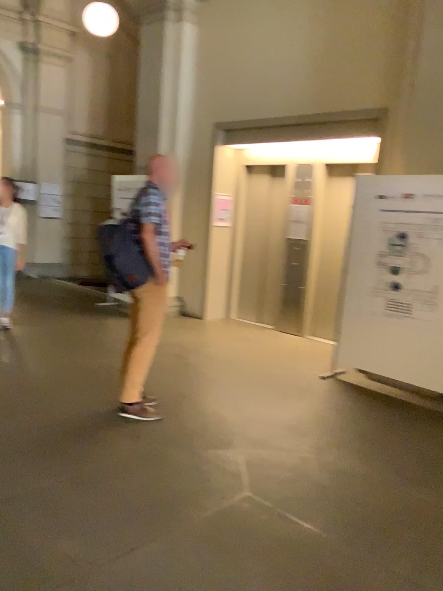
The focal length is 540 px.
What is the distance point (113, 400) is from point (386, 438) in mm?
2047

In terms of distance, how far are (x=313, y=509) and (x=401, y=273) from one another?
8.40ft

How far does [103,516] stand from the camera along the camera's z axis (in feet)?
8.45

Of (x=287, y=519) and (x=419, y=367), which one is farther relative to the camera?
(x=419, y=367)

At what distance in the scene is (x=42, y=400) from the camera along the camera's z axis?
4.00 metres

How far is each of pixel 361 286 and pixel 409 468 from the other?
1990 millimetres

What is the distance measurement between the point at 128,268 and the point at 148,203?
475mm

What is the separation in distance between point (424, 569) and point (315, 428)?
1555 millimetres

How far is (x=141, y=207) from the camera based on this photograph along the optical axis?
3.64m

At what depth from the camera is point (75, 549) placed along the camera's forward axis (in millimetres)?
2316

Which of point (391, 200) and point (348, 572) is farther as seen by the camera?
point (391, 200)

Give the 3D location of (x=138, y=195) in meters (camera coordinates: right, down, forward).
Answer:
(-0.57, -0.69, 3.69)

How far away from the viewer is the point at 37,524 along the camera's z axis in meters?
2.47

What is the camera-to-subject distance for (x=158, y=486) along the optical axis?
2.90m

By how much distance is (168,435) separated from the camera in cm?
357

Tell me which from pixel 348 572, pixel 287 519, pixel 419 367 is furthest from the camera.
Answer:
pixel 419 367

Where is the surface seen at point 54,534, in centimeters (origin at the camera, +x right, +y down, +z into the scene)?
(-75, 108, 241)

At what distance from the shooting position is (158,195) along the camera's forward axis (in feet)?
12.3

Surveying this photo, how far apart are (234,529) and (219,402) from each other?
5.66 feet

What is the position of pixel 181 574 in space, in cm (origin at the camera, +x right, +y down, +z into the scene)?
(-17, 116, 222)

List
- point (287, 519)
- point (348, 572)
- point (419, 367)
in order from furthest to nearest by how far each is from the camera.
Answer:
1. point (419, 367)
2. point (287, 519)
3. point (348, 572)

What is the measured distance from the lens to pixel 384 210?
485 centimetres
